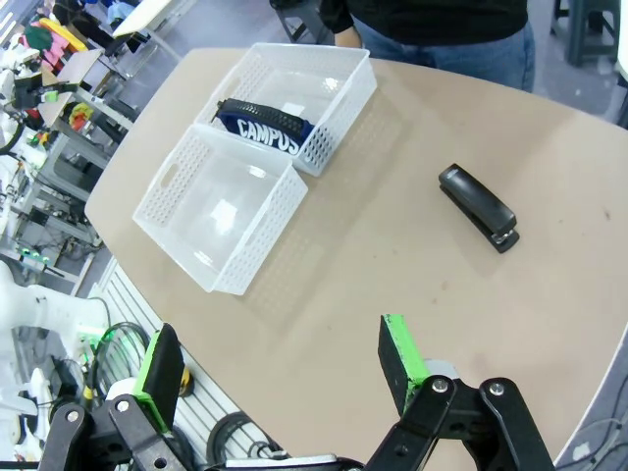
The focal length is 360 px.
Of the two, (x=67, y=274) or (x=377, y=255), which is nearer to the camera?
(x=377, y=255)

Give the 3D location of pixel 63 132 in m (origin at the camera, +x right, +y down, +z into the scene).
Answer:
(-1.342, -0.588, 1.510)

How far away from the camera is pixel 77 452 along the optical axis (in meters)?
0.068

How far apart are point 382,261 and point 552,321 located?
0.729 feet

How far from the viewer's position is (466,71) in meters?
0.579

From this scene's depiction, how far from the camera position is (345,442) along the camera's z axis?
1.253ft

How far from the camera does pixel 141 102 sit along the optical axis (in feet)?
9.499

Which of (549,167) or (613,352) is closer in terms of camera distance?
(613,352)

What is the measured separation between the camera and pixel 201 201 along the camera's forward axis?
641 millimetres

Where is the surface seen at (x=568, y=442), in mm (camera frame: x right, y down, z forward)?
(272, 213, 268)

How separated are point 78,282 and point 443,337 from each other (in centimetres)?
291.0

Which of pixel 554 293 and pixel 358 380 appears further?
pixel 358 380

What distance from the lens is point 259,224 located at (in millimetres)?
473

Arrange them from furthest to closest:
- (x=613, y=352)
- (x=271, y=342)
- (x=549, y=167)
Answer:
(x=271, y=342) > (x=549, y=167) > (x=613, y=352)

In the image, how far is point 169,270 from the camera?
62.3cm

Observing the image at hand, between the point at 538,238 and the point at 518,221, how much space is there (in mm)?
33

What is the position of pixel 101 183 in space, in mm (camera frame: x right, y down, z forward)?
(-619, -172, 901)

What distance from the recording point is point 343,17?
0.650 metres

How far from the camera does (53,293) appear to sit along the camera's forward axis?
772 mm

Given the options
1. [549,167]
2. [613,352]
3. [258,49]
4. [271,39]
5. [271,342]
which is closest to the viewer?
[613,352]

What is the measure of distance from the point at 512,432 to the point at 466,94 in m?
0.508

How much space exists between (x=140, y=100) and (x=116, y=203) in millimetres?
2709

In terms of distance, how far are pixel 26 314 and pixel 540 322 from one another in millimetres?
1013
